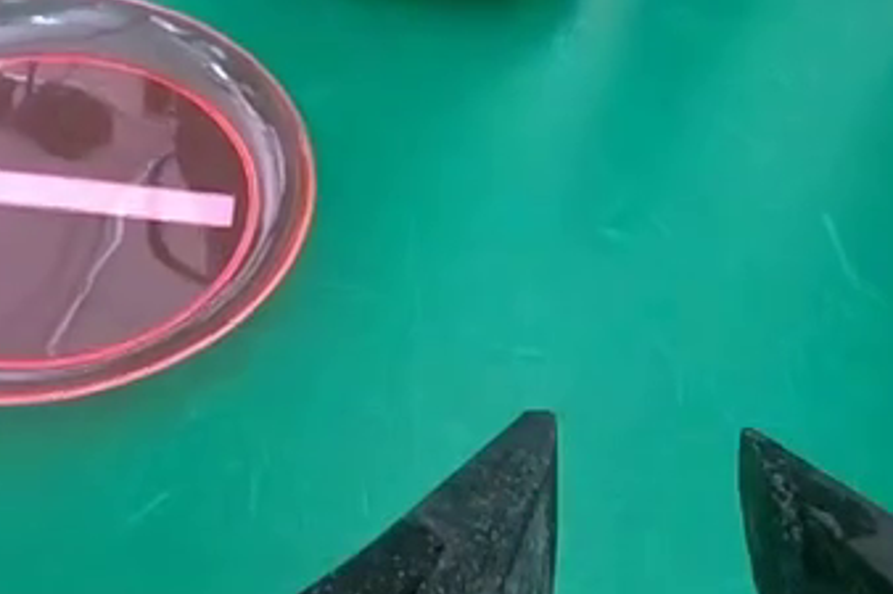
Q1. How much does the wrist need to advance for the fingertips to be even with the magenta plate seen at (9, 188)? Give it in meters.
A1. 0.157 meters

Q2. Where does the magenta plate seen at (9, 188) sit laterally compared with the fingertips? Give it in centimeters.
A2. 17.6 centimeters to the left

